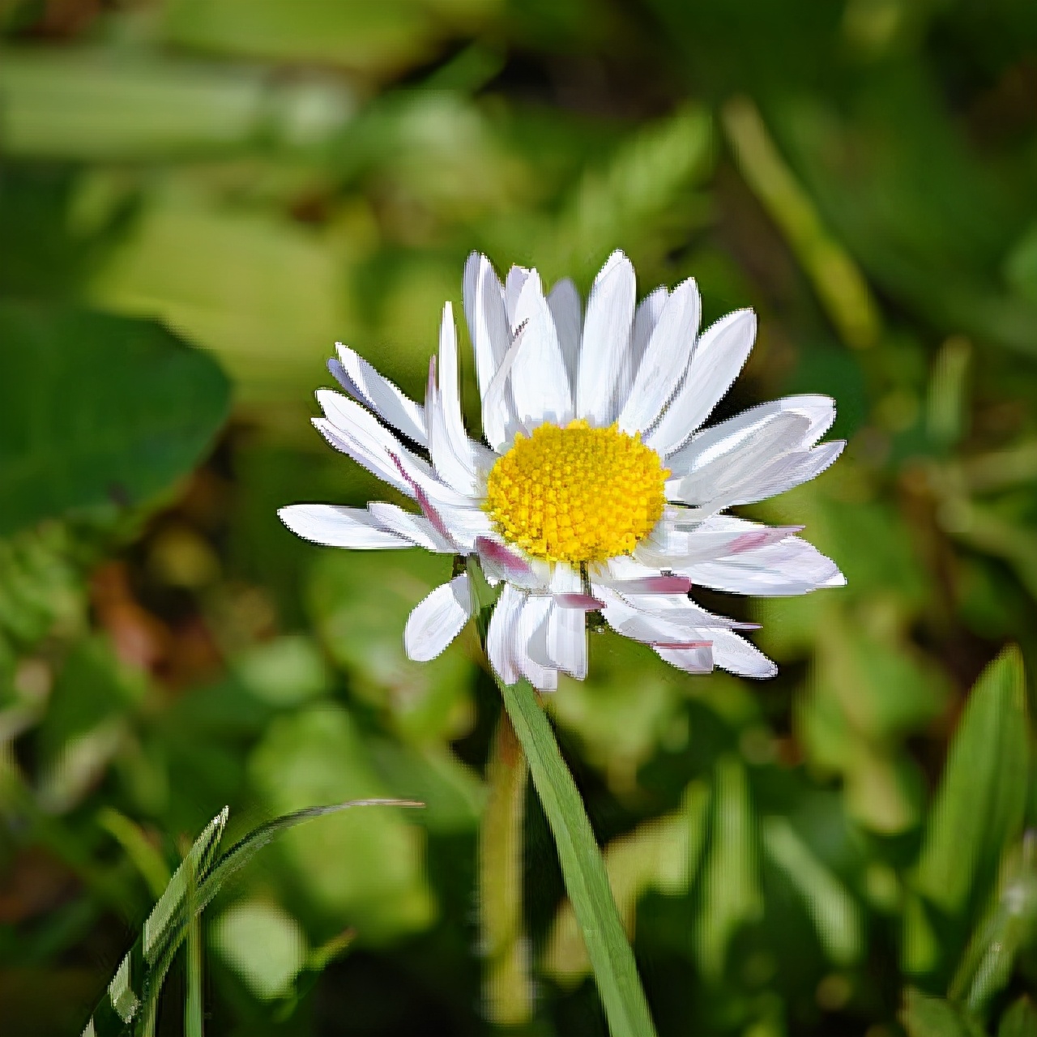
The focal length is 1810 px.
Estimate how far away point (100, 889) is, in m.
0.089
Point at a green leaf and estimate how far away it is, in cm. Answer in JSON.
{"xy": [978, 791], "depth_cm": 8.6}
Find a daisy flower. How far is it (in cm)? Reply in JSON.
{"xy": [582, 476], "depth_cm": 7.5}
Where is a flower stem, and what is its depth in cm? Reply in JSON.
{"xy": [504, 884], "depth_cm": 8.0}
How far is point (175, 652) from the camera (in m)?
0.113
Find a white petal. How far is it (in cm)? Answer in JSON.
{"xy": [604, 340], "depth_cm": 8.1}
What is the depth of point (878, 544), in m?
0.111
